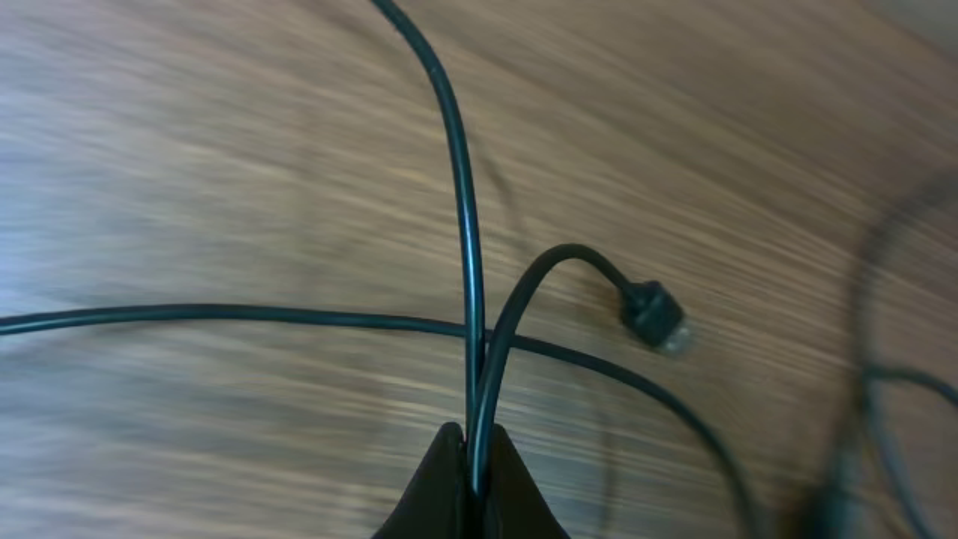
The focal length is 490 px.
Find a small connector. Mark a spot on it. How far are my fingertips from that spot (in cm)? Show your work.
Where the fingertips would meet: at (473, 446), depth ≈ 9.5 cm
Small connector: at (653, 315), depth ≈ 15.5 cm
Forward = object depth − fingertip depth = 15.5 − 9.5 = 6.0 cm
Right of the fingertips ≈ 5.7 cm
Down from the fingertips ≈ -2.0 cm
Distance = √(forward² + right² + down²) = √(6.0² + 5.7² + (-2.0)²) = 8.5 cm
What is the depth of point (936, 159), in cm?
24.1
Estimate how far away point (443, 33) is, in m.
0.153
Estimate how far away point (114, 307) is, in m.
0.108
